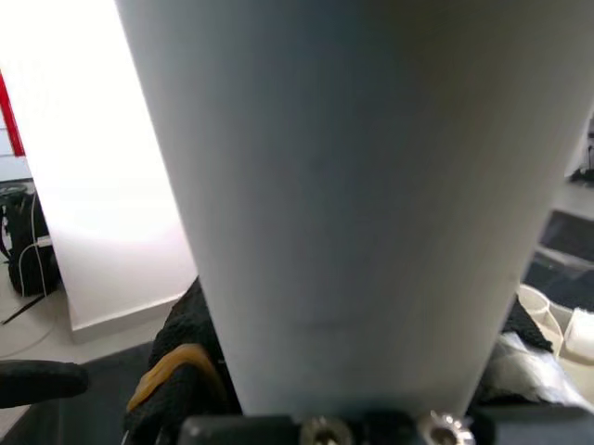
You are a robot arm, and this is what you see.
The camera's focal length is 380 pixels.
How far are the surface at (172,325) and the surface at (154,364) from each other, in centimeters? ~0.8 centimeters
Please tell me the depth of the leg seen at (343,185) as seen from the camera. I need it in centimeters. ~4.8 centimeters
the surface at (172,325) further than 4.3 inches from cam no
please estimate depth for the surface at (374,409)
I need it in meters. ~0.067 meters
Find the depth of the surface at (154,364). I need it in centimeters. ~7.1 centimeters
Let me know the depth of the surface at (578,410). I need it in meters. ~0.058 meters
